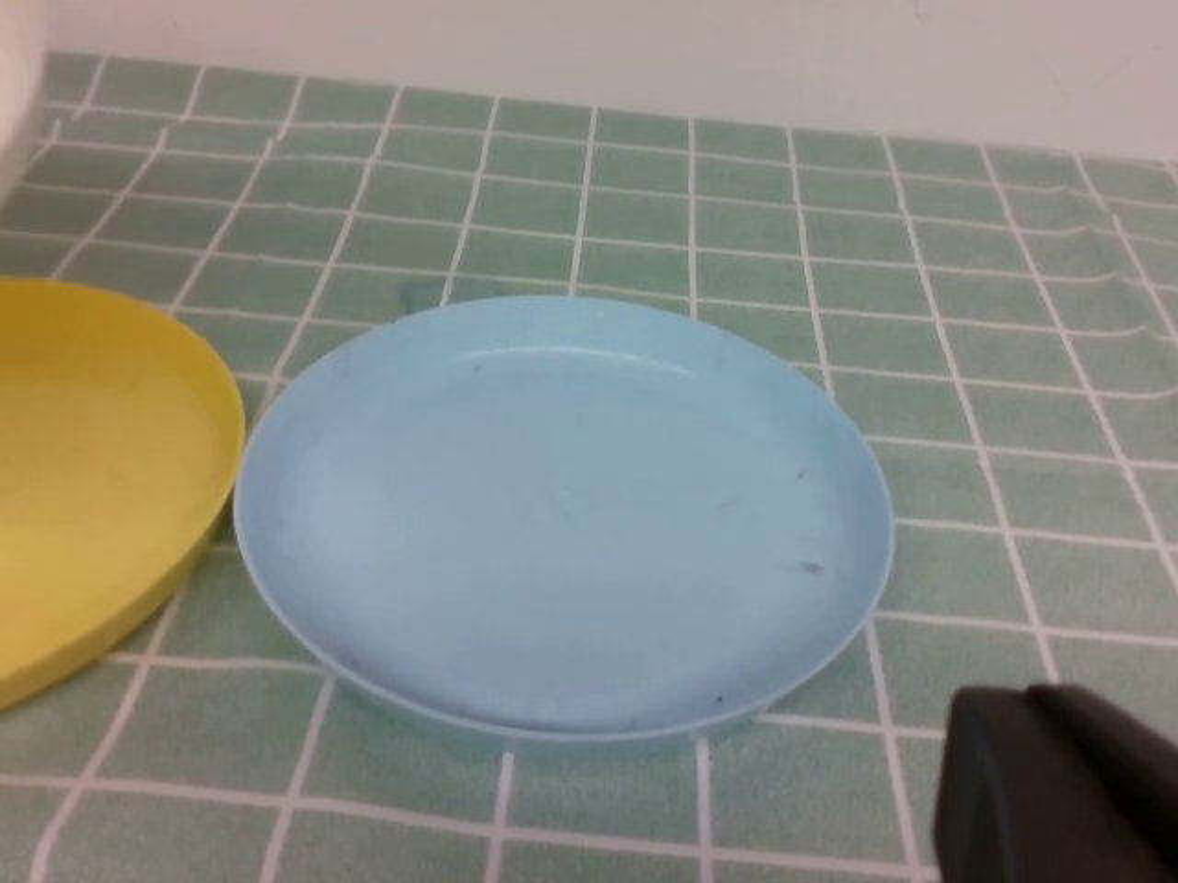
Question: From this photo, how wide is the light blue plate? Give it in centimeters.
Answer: 19.0

